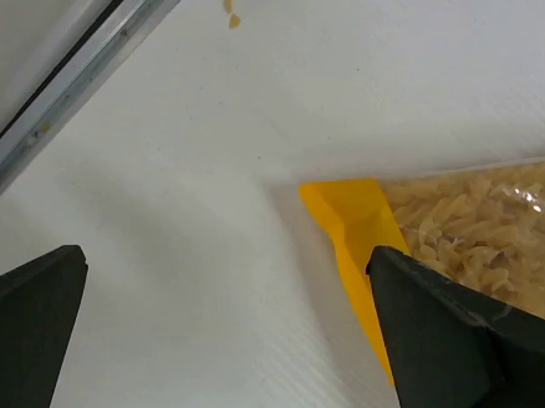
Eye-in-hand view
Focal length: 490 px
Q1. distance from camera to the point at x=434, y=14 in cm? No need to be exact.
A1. It's roughly 26 centimeters from the lens.

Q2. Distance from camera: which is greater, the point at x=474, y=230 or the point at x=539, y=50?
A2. It's the point at x=539, y=50.

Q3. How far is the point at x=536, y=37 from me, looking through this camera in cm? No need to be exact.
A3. Roughly 26 centimeters.

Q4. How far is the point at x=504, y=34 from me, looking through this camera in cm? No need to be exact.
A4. About 26 centimeters from the camera.

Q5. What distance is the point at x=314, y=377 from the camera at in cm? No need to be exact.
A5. I'd say 25 centimeters.

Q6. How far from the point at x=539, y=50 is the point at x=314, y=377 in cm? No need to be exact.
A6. Best guess: 21 centimeters.

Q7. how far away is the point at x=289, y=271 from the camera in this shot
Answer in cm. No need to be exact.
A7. About 25 centimeters.

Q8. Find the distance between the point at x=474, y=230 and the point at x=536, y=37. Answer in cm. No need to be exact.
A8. Just about 13 centimeters.

